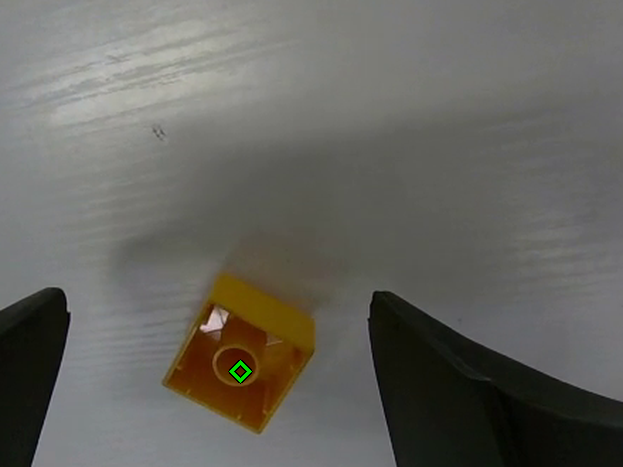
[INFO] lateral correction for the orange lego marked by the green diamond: 7mm to the right
